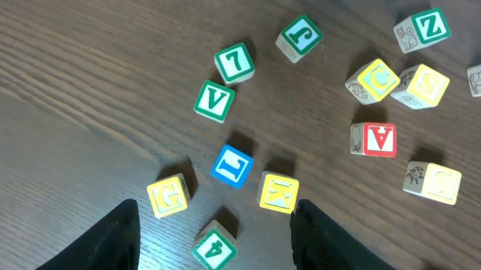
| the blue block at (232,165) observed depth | 0.27 meters |
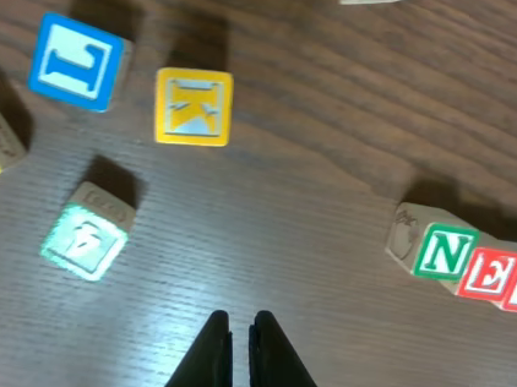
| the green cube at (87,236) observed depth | 0.17 meters |
